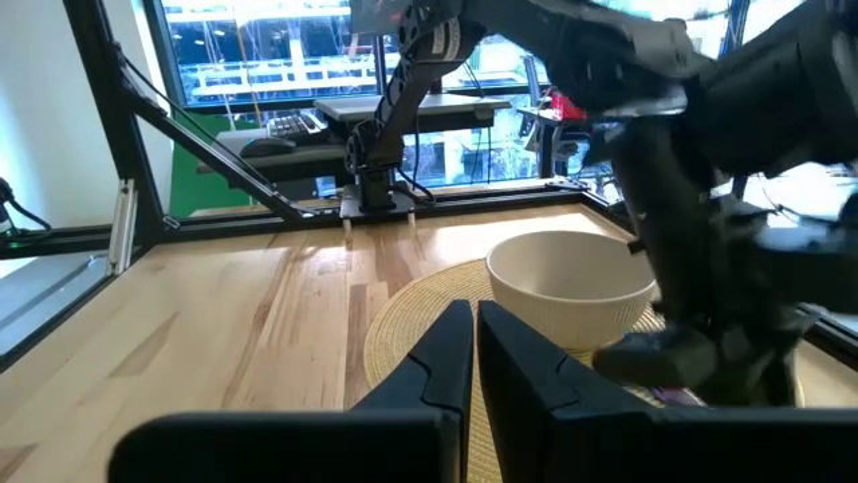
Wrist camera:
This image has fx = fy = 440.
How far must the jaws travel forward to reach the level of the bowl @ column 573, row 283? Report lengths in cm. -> 28.8 centimetres.
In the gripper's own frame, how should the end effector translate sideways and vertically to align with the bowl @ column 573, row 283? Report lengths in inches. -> Right 4.8 inches / down 5.1 inches.
